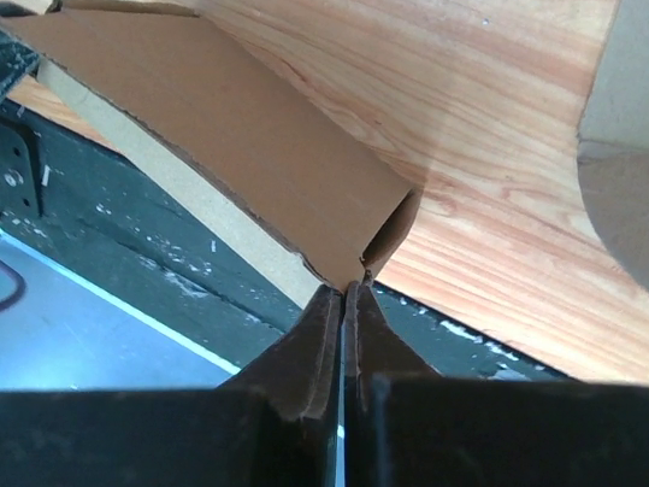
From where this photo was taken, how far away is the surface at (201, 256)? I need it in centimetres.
~31.6 cm
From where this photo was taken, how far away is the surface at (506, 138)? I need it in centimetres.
~19.8 cm
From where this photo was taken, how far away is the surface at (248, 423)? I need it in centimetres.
~3.6 cm
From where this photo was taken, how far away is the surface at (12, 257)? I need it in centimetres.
~42.4 cm
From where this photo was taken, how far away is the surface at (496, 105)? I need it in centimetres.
~19.4 cm
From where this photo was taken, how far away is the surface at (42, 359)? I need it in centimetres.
~49.8 cm
